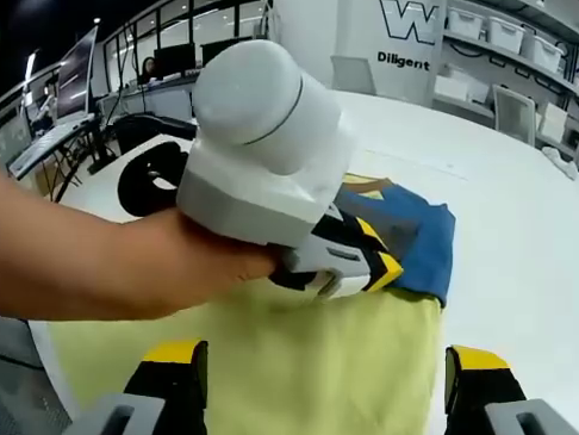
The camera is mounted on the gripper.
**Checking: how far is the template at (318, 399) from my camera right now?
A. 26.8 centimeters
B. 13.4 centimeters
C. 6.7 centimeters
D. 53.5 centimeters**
B

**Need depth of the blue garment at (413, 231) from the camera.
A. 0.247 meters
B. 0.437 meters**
A

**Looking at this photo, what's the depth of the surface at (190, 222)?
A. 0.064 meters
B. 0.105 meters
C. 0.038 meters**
B

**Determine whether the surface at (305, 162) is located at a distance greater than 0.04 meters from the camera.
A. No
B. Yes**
B

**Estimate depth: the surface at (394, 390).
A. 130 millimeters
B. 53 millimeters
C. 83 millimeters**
A

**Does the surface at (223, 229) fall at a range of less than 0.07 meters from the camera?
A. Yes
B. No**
B

